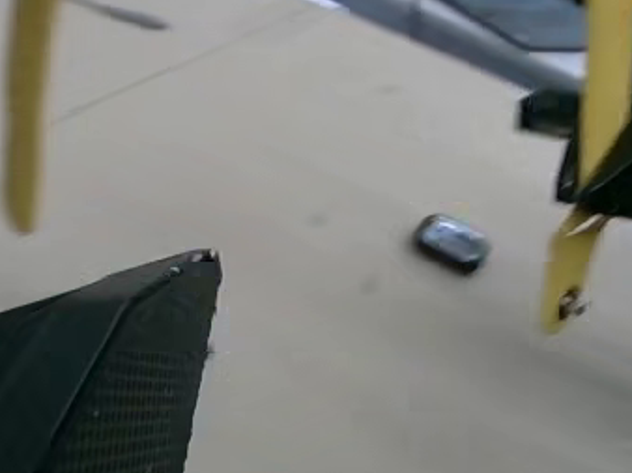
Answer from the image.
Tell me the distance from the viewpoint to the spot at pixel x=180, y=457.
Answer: 0.094 metres.
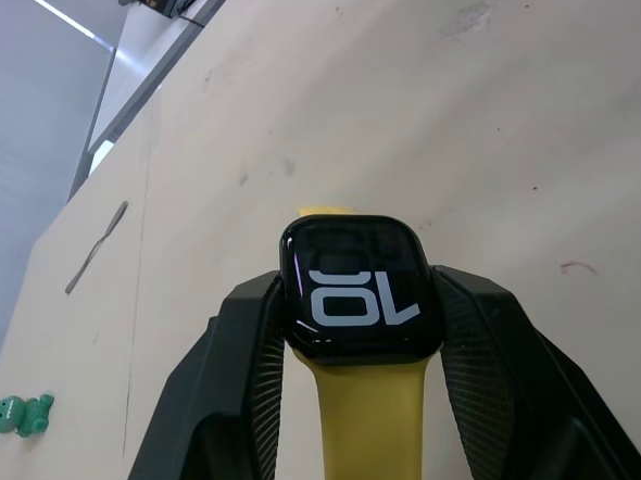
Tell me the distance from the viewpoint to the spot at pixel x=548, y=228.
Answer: 0.150 metres.
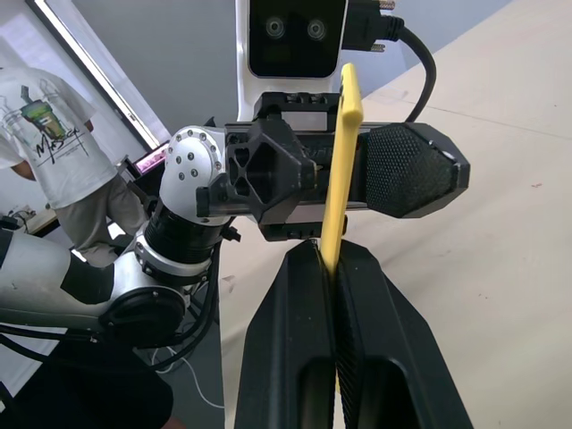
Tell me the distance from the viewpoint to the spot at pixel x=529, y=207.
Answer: 0.285 metres.
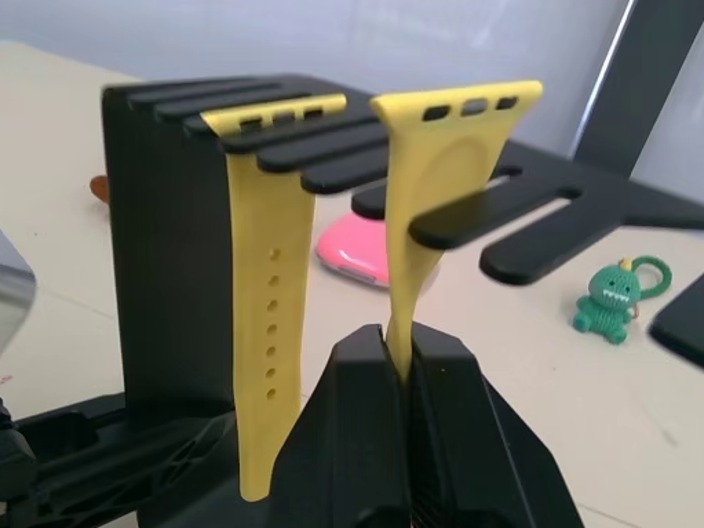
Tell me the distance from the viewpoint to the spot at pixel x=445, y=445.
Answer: 0.064 metres.
